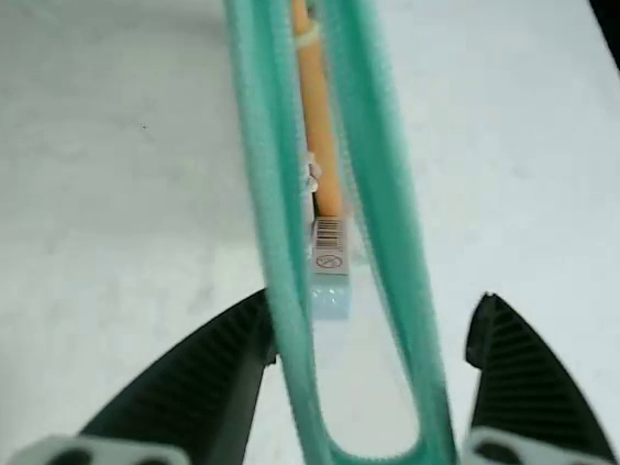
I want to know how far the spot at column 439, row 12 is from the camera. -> From the lens, the spot at column 439, row 12 is about 307mm away.
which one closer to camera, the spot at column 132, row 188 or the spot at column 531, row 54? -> In this photo, of the spot at column 132, row 188 and the spot at column 531, row 54, the one closer to the camera is the spot at column 132, row 188.
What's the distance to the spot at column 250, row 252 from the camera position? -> The picture puts the spot at column 250, row 252 at a depth of 281mm.
